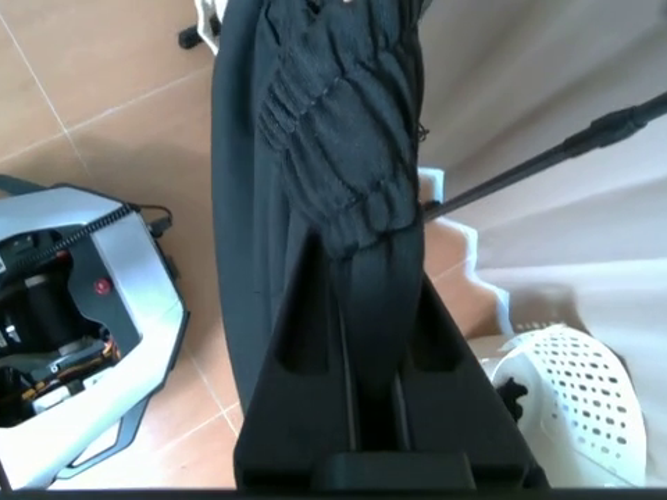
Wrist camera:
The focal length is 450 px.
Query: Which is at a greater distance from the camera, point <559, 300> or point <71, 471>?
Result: point <559, 300>
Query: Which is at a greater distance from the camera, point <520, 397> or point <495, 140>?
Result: point <520, 397>
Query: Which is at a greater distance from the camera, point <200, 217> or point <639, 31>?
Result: point <200, 217>
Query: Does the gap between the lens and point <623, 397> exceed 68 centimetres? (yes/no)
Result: yes
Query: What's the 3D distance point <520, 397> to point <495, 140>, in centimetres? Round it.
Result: 72 centimetres
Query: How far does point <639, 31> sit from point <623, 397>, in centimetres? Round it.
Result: 79 centimetres
